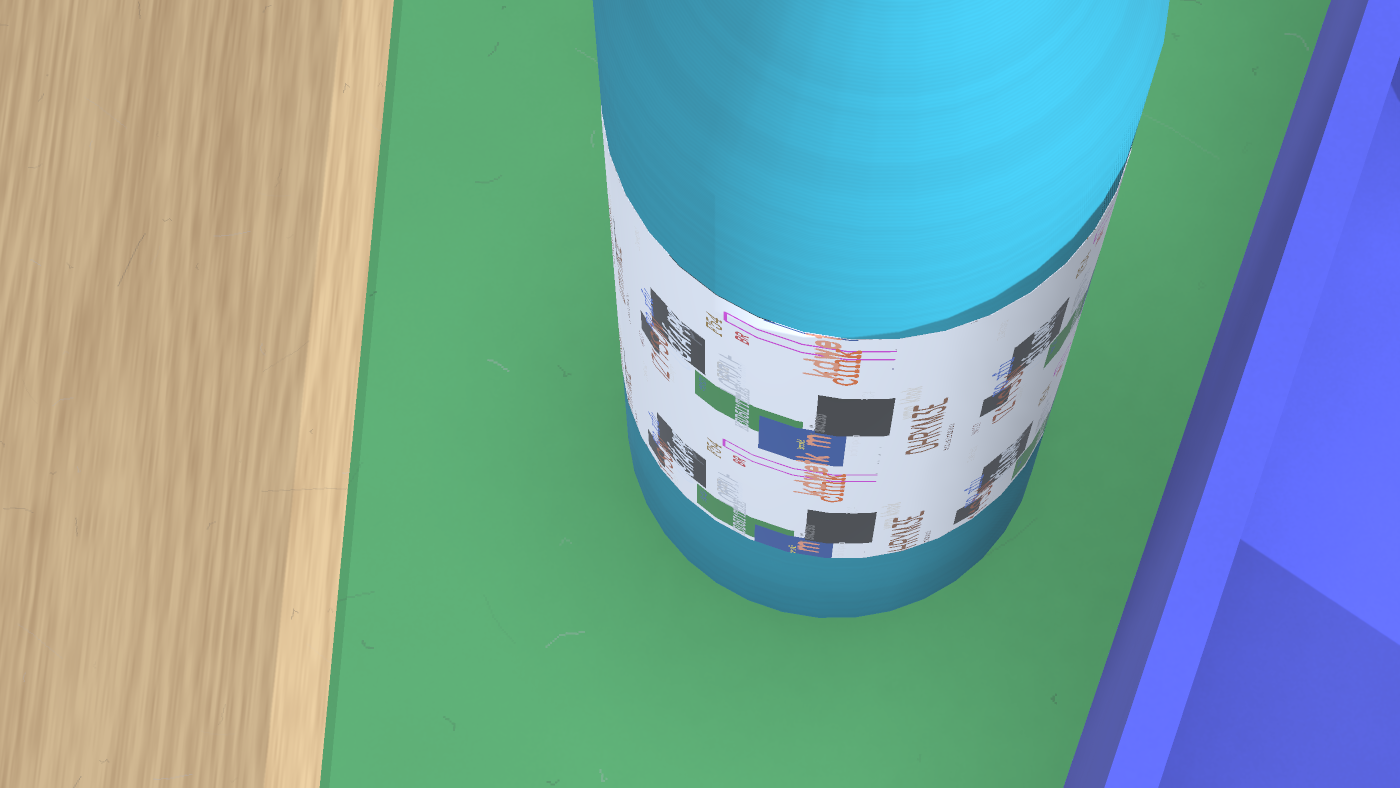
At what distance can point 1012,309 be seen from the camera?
1.499 feet

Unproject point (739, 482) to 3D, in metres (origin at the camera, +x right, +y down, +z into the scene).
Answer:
(0.006, 0.014, 0.531)

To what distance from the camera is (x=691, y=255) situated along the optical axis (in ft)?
1.471

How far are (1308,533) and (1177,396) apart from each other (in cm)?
3.5

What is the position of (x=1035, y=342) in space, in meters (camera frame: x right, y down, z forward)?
(0.049, -0.008, 0.482)

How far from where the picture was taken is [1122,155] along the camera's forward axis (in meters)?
0.440

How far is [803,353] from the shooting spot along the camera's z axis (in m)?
0.461

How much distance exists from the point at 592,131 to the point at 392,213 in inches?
1.63

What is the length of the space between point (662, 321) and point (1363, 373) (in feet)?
0.575

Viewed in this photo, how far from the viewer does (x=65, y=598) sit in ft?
4.201

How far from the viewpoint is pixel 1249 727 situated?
0.585 metres

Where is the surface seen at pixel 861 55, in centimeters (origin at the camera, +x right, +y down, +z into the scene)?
(1.9, -4.1, 39.5)

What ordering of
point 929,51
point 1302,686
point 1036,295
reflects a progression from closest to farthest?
point 929,51 < point 1036,295 < point 1302,686

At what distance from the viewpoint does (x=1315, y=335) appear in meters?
0.608

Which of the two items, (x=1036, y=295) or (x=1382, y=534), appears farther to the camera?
(x=1382, y=534)

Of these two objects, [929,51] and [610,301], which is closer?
[929,51]

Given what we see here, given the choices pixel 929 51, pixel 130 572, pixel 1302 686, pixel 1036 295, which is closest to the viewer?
pixel 929 51

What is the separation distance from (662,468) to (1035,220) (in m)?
0.148

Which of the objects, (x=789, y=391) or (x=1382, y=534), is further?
(x=1382, y=534)

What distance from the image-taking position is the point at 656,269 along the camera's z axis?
46.8cm

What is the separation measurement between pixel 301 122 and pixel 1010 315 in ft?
3.004

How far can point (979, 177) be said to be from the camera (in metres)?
0.412

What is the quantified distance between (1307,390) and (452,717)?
0.168m
